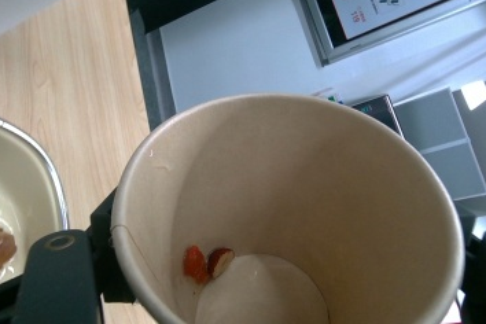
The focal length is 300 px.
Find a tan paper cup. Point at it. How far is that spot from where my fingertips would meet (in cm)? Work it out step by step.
Where the fingertips would meet: pixel (264, 176), depth: about 11.2 cm
Tan paper cup: pixel (272, 176), depth: about 11.9 cm
Ahead = object depth - fingertip depth = 11.9 - 11.2 = 0.7 cm
Right of the fingertips: about 0.4 cm
Down from the fingertips: about 0.0 cm
Distance = sqrt(ahead^2 + right^2 + down^2) = sqrt(0.7^2 + 0.4^2 + 0.0^2) = 0.8 cm
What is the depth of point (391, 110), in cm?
172.0
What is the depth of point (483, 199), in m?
1.807
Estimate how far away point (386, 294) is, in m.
0.081
